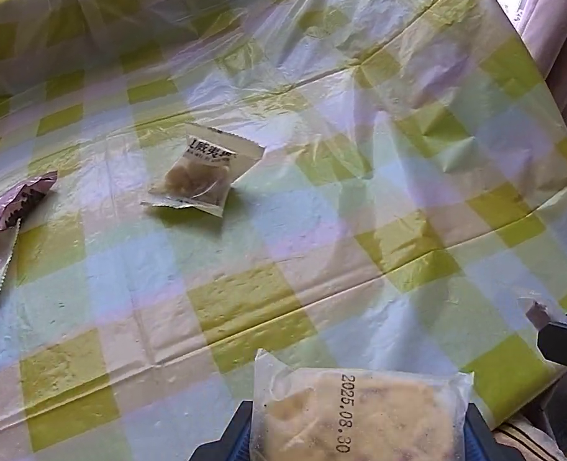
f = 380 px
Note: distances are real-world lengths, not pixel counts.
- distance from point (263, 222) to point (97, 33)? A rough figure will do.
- About 428 millimetres.
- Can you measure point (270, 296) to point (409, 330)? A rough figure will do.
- About 81 millimetres.
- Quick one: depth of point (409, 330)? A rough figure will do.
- About 199 millimetres.
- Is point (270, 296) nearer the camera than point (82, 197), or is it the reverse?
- Point (270, 296).
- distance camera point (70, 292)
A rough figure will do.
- About 209 millimetres.
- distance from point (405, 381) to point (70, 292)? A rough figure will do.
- About 200 millimetres.
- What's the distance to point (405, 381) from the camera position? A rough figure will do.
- About 102 millimetres.
